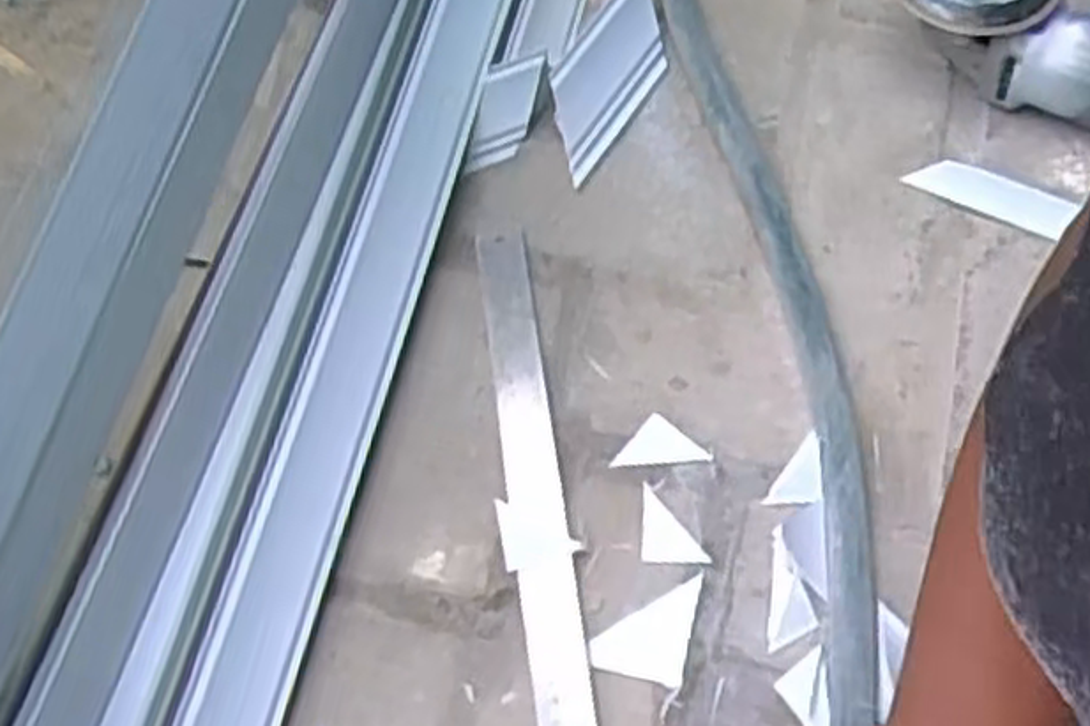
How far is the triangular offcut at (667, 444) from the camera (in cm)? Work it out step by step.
Opposite edges: (609, 464), (713, 458)
Real span ~ 5.8 cm
Apparent span = sqrt((713 - 609)**2 + (464 - 458)**2) = 104 px
Focal length ~ 1210 px
Depth = focal length * real span / apparent span = 1210 * 5.8 / 104 = 67.5 cm
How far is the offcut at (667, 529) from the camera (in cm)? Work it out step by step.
Opposite edges: (643, 487), (710, 563)
Real span ~ 5.4 cm
Apparent span = sqrt((710 - 643)**2 + (563 - 487)**2) = 101 px
Depth = focal length * real span / apparent span = 1210 * 5.4 / 101 = 64.7 cm
